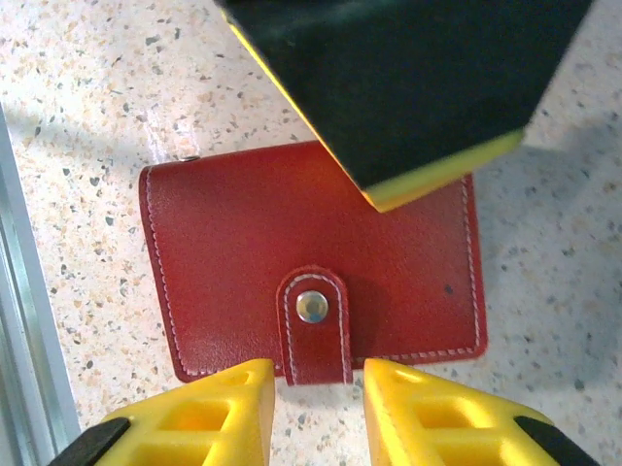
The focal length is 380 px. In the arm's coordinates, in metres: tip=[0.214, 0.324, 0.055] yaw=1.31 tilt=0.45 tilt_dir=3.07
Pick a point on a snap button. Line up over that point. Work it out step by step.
Snap button: pixel (311, 307)
Spot straight below the gripper: (324, 348)
Gap right in the picture ≈ -0.004 m
Gap up in the picture ≈ 0.014 m
Picture right, in the arm's axes = (cos(yaw), sin(yaw)) = (cos(1.31), sin(1.31)) = (0.258, 0.966)
Picture up, in the arm's axes = (-sin(yaw), cos(yaw)) = (-0.966, 0.258)
Move = gap right × picture right + gap up × picture up = -0.004 × (0.258, 0.966) + 0.014 × (-0.966, 0.258) = (-0.015, 0.000) m
Goal = tip + move = (0.214, 0.324) + (-0.015, 0.000) = (0.199, 0.324) m
Distance to move = √((-0.015)² + 0.000²) = 0.015 m
Lined up to begin with (within 0.02 m)? 0.015 < 0.02, so yes
